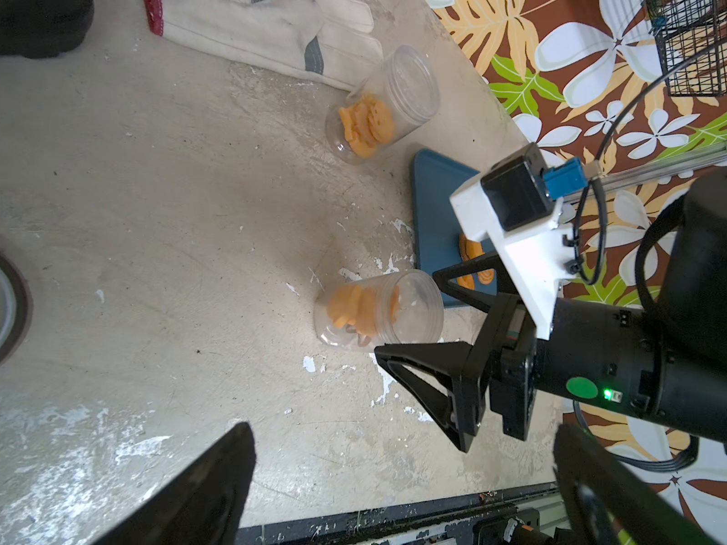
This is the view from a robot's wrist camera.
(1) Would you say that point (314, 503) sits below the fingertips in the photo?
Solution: Yes.
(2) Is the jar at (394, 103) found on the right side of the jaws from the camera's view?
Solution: No.
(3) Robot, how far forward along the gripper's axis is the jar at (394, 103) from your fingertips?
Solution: 24.4 centimeters.
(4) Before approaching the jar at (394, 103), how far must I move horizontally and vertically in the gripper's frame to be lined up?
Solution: Left 1.0 centimeters, then up 8.9 centimeters.
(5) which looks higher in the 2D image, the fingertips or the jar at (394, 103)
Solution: The jar at (394, 103).
